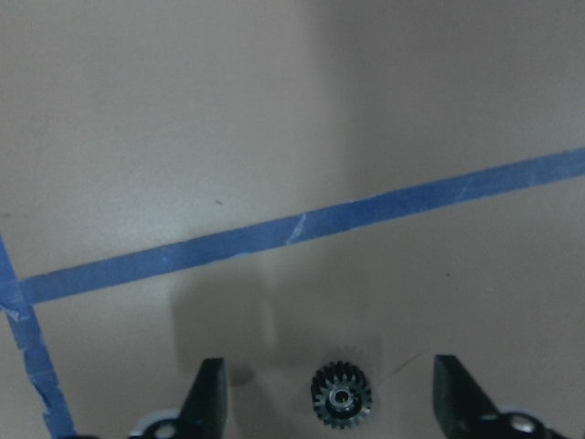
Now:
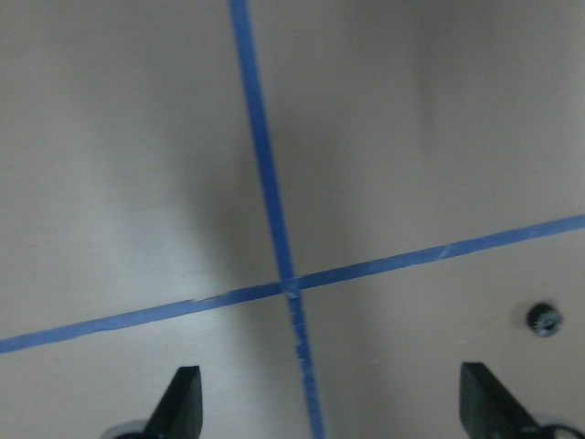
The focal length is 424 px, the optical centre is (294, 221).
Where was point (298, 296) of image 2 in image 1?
[28, 319]
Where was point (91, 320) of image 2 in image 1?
out of view
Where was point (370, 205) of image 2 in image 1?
[143, 137]
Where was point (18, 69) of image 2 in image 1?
out of view
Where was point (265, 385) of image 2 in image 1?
out of view
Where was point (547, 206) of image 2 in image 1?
[485, 138]
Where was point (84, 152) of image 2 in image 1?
out of view
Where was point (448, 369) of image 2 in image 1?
out of view
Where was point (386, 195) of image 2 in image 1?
[171, 117]
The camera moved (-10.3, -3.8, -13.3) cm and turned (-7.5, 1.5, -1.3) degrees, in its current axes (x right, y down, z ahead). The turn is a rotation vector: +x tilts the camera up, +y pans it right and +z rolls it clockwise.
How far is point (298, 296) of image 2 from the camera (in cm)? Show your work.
In image 1: (28, 319)
Lens distortion: small
With the camera's turn undone = (28, 319) rotated by (7.5, -1.5, 1.3) degrees = (16, 257)
Shift in x = 16 − 298 = -282 px
Pixels from centre = 16 − 294 = -278 px
Depth = (focal length × move right − pixels from centre × move ahead) ÷ shift = (424 × (-10.3) − (-278) × (-13.3)) ÷ (-282) = (-4367.2 − 3697.4) ÷ (-282) = -8064.6 ÷ (-282) = 28.6 cm
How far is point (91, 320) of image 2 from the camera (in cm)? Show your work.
In image 1: out of view, so can't triangulate
Estimated depth ≈ 27.9 cm
